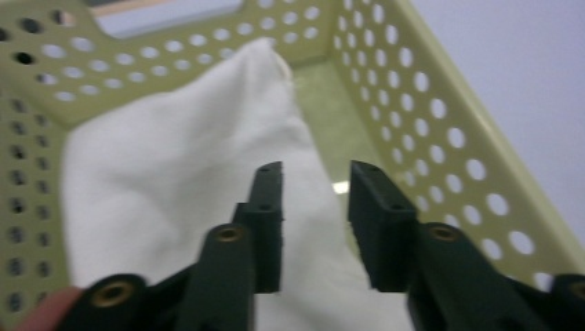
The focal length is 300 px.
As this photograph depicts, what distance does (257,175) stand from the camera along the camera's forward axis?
9.4 centimetres

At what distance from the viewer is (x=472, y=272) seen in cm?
5.7

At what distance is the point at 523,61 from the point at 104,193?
0.310 metres

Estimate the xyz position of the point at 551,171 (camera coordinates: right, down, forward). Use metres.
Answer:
(0.167, 0.004, 0.191)

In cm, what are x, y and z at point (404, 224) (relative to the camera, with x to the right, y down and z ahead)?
(2.8, 1.4, 7.3)

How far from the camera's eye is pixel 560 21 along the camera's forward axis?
243 mm

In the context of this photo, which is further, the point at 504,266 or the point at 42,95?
the point at 42,95

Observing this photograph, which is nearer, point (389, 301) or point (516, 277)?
point (516, 277)

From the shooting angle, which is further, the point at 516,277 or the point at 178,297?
the point at 516,277

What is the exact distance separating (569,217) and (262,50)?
216 millimetres

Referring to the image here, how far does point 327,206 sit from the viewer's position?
179 millimetres

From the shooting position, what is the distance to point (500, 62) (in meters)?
0.226

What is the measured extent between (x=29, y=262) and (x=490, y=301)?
182mm

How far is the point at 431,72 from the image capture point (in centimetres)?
12.7

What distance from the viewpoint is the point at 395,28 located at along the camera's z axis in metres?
0.142

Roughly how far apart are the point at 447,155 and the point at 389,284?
3.05 inches

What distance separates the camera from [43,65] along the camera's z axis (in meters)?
0.164
